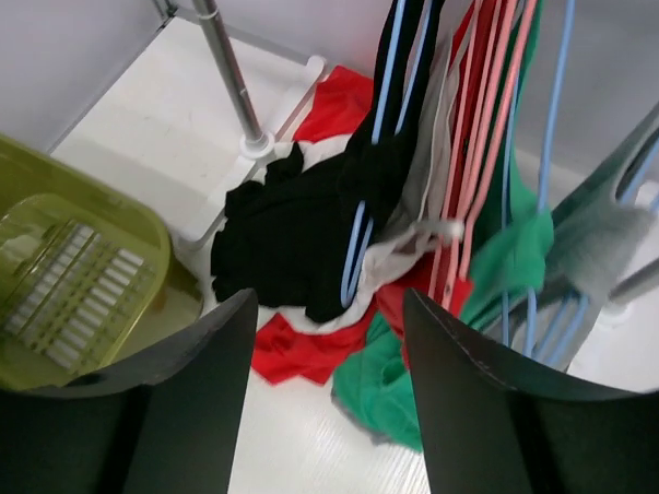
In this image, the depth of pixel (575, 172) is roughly 24.0 inches.
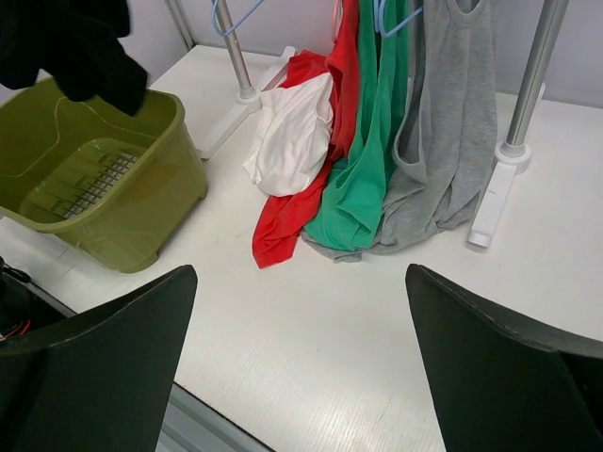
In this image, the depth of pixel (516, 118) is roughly 20.5 inches.
